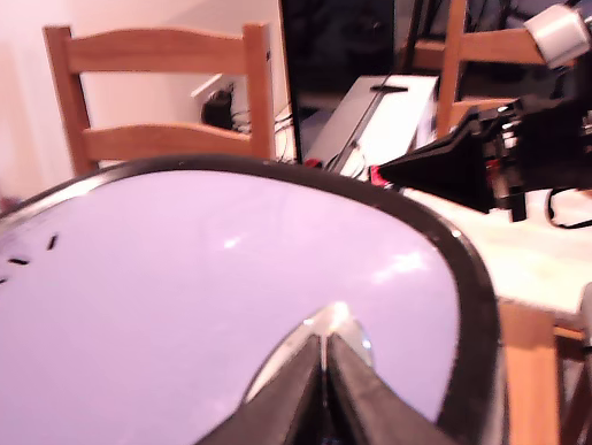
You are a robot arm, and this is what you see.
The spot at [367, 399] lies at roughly 9 centimeters from the camera.
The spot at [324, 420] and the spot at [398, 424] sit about 4 centimeters from each other.
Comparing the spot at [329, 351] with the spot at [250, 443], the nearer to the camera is the spot at [250, 443].
